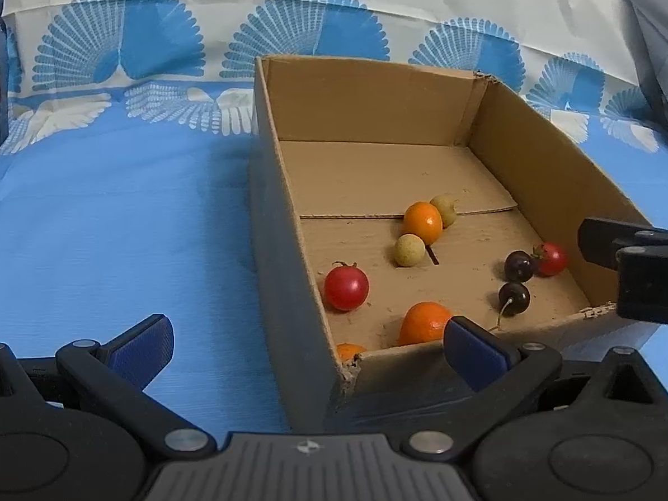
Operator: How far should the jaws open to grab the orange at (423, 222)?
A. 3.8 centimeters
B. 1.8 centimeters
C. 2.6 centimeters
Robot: A
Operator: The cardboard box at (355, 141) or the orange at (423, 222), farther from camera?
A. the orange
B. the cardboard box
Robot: B
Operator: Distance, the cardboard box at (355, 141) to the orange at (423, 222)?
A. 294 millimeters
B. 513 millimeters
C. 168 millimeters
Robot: C
